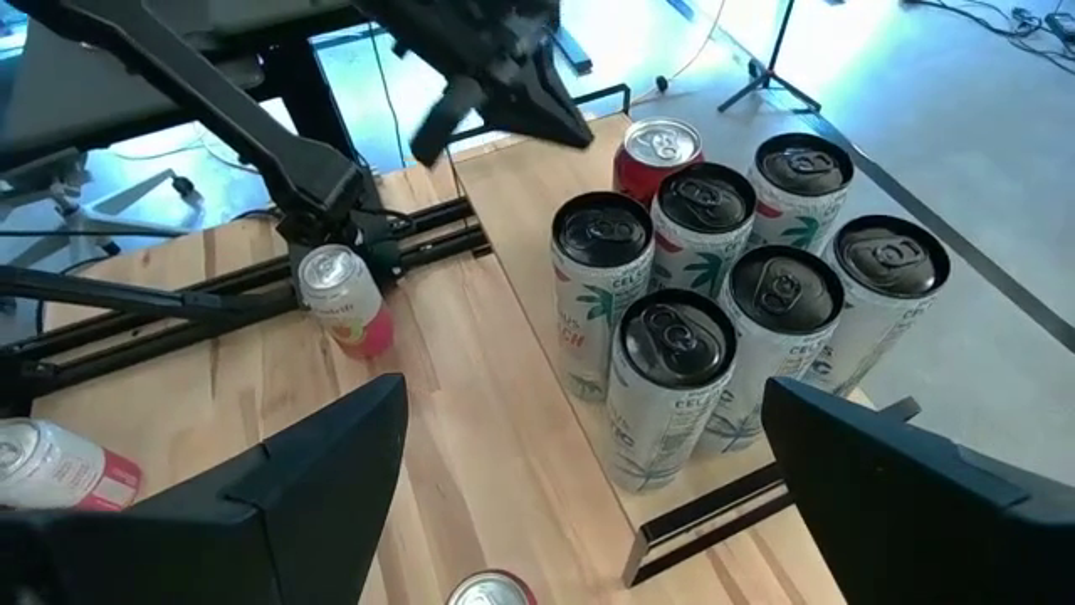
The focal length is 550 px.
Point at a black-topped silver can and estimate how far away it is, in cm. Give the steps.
Pixel: (674, 345)
Opposite edges: (609, 385), (720, 395)
Apparent span = sqrt((720 - 609)^2 + (395 - 385)^2) = 111 px
Physical span ≈ 5.2 cm
Depth = focal length * physical span / apparent span = 550 * 5.2 / 111 = 25.8 cm
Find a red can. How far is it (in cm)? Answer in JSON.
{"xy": [662, 140], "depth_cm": 38.5}
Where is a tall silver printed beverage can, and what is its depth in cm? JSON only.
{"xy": [602, 226], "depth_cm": 29.4}
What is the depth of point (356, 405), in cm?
8.7
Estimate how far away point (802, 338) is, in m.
0.25
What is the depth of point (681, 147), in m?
0.38
